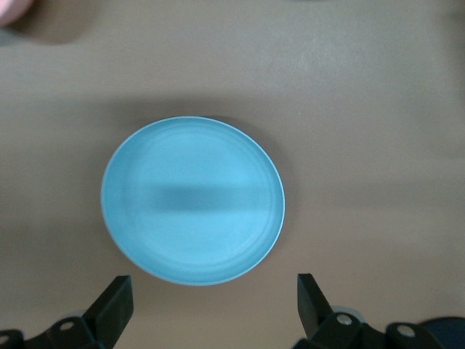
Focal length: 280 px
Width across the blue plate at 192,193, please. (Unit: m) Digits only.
0.202
